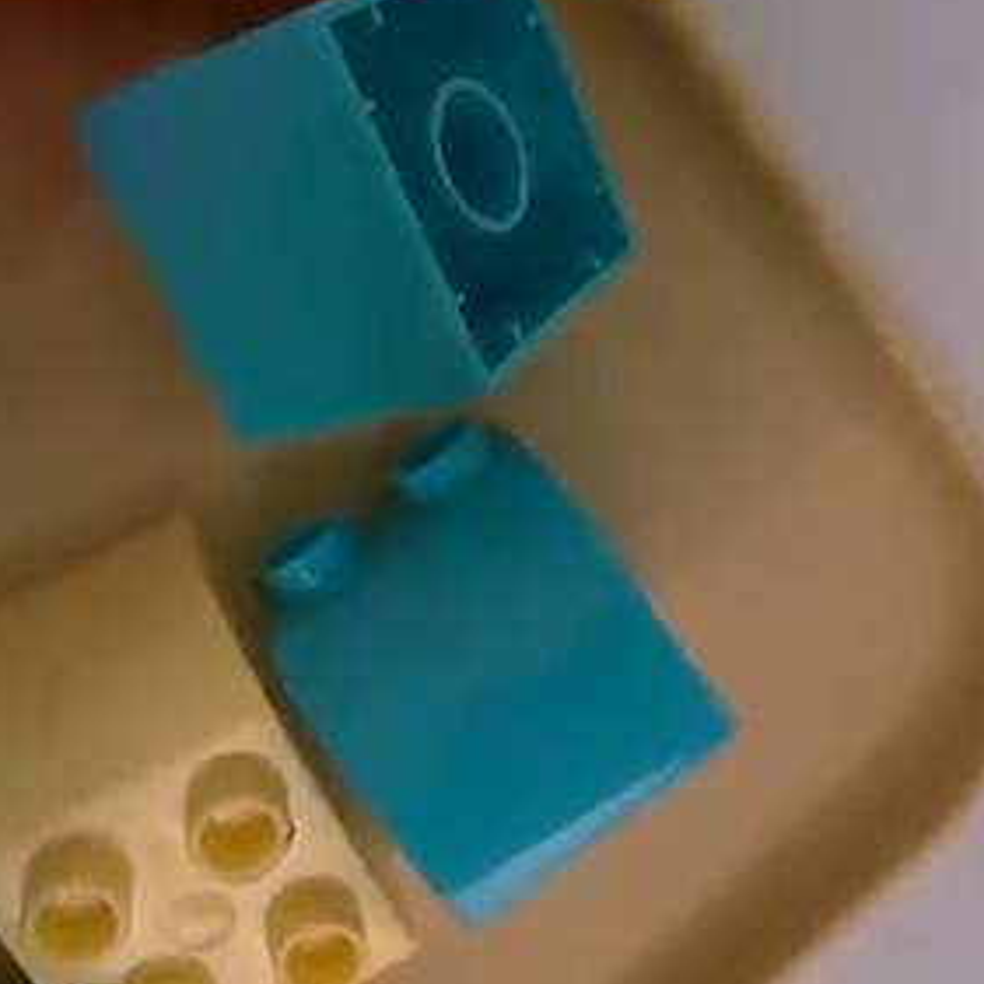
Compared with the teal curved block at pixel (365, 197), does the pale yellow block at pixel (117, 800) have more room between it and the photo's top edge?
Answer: yes
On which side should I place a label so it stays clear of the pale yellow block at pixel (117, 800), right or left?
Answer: right
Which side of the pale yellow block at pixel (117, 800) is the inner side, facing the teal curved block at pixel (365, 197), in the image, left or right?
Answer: right
